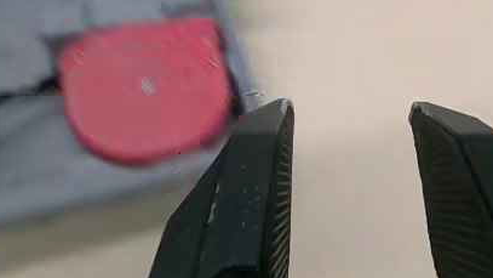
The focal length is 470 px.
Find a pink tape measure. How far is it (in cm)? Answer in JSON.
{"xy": [148, 94], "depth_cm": 16.7}
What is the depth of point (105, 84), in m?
0.166
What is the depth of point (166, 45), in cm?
18.0
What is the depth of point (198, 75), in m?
0.176
